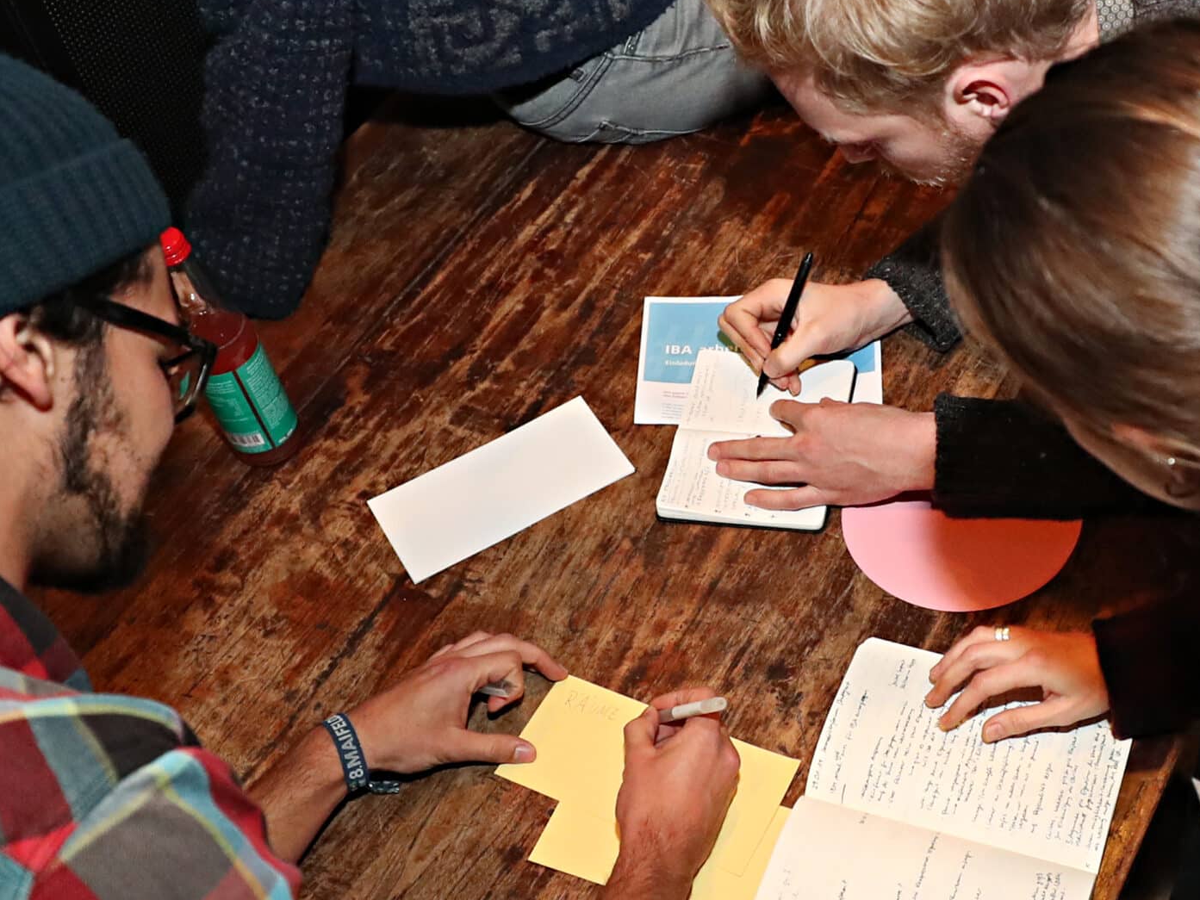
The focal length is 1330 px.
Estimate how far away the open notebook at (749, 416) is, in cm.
161.6
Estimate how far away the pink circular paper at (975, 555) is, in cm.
145.2
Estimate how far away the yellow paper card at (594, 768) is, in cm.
135.5
